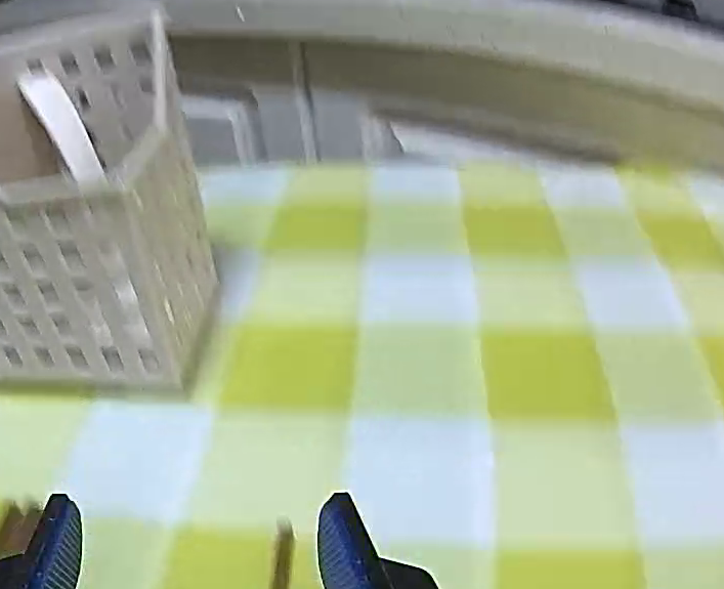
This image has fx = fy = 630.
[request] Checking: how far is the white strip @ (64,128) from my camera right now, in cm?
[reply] Approximately 23.5 cm.
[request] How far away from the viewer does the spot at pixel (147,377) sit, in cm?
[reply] It's about 25.0 cm away.
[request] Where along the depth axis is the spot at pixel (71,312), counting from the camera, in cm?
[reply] Depth: 22.9 cm.
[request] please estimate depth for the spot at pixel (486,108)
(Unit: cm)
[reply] The camera is 49.5 cm from the spot at pixel (486,108).
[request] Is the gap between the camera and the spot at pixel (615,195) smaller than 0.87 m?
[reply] Yep
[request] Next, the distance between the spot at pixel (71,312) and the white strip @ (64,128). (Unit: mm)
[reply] 78 mm
